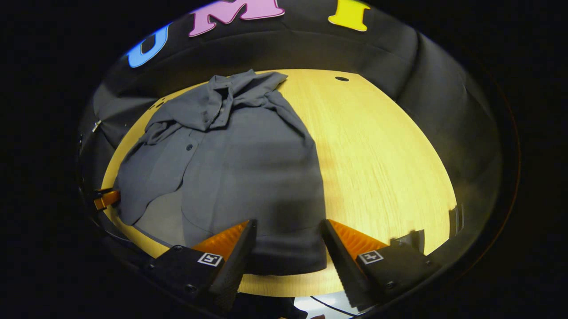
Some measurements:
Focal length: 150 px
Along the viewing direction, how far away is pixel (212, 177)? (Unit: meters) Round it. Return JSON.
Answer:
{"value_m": 0.19}
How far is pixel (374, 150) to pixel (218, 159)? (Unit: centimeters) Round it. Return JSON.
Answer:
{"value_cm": 27}
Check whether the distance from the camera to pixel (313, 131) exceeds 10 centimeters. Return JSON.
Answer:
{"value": true}
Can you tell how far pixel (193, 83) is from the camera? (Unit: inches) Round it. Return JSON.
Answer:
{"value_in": 20}
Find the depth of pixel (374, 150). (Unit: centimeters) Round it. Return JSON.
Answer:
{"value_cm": 21}
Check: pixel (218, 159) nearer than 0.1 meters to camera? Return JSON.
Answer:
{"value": false}
